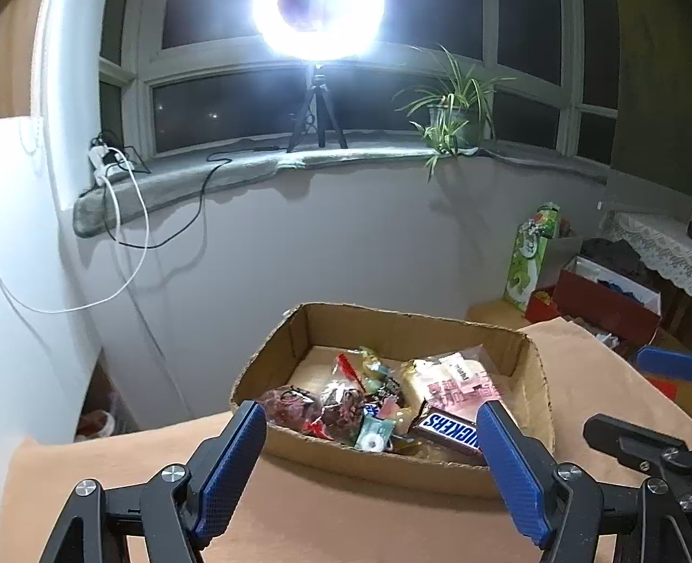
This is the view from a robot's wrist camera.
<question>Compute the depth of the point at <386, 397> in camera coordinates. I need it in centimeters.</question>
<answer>29.4</answer>
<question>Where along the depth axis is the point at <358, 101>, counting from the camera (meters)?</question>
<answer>1.315</answer>
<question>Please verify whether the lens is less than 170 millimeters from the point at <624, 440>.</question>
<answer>yes</answer>
